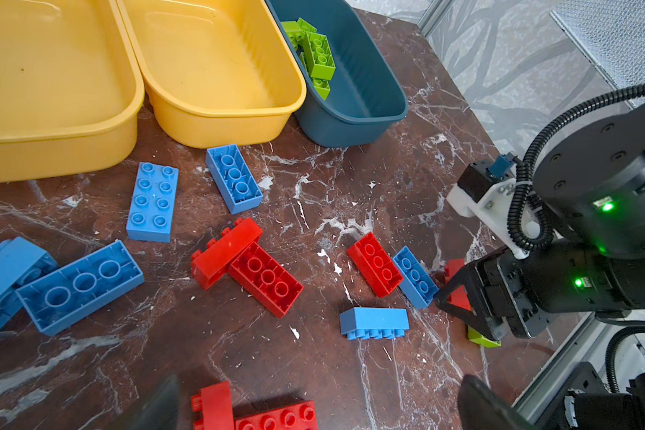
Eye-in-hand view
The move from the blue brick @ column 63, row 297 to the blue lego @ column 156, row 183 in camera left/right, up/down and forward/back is 3.2 cm right, 8.3 cm up and 5.6 cm forward.
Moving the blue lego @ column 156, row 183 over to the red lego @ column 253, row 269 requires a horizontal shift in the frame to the right.
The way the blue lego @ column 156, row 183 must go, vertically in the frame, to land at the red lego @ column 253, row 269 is down.
